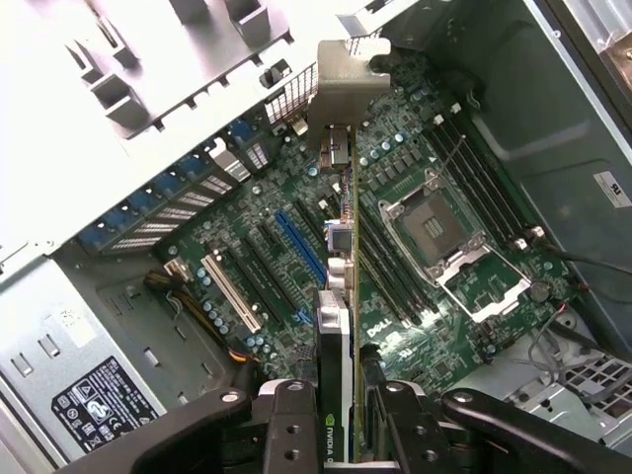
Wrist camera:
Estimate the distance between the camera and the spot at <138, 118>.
0.380 metres
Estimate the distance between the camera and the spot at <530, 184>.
0.363 metres
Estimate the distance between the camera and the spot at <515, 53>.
0.279 metres
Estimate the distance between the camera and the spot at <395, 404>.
0.104 metres
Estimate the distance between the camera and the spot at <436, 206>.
0.380 metres
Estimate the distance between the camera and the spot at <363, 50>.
0.138 metres
